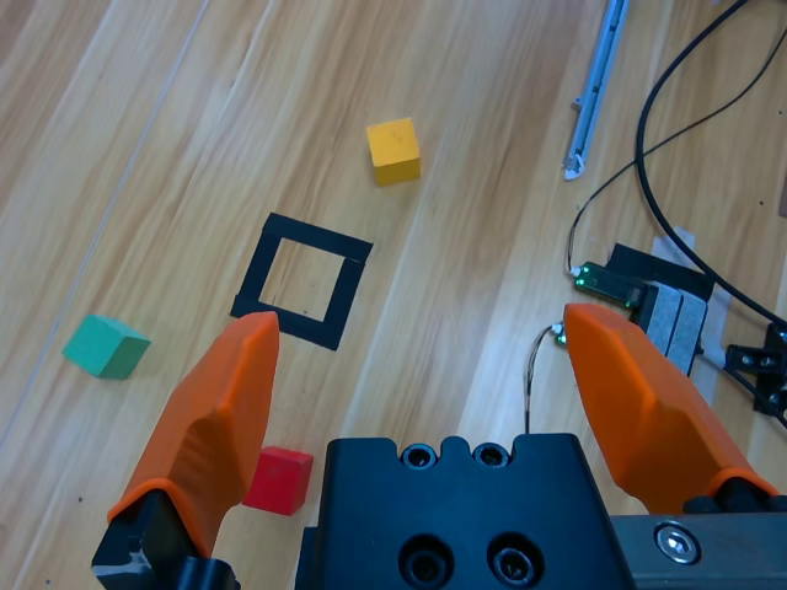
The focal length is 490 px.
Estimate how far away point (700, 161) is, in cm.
43.4
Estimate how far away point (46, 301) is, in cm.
44.8
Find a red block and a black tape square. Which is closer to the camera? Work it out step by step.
Red block: pixel (283, 473), depth ≈ 36.2 cm
Black tape square: pixel (279, 228), depth ≈ 44.8 cm
Depths: 36.2 < 44.8
Closer: red block
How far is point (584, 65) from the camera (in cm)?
46.1
